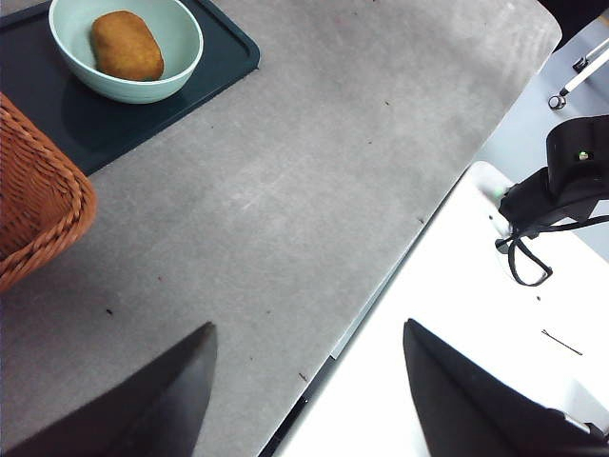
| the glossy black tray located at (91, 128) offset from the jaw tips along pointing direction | 0.28 meters |
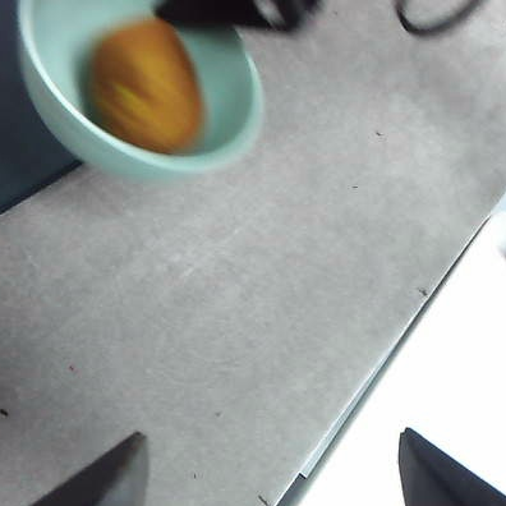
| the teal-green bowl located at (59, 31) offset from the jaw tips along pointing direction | 0.27 meters |
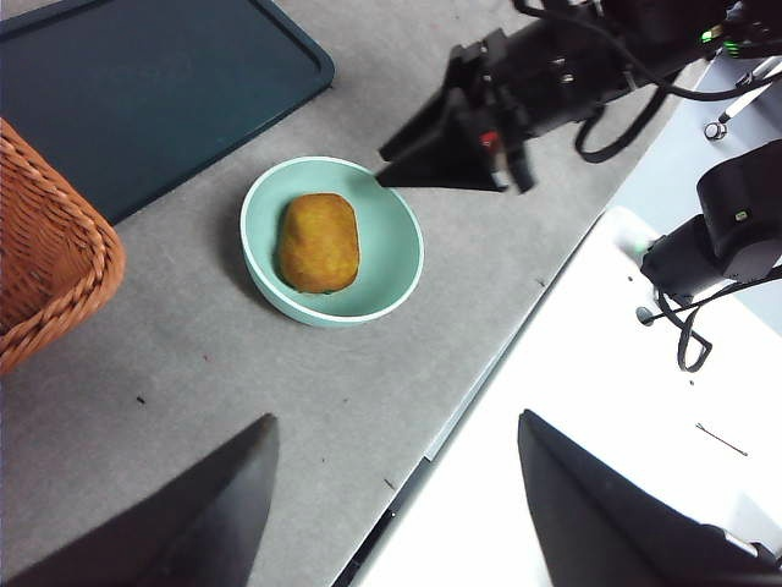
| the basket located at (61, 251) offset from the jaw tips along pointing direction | 0.19 meters |
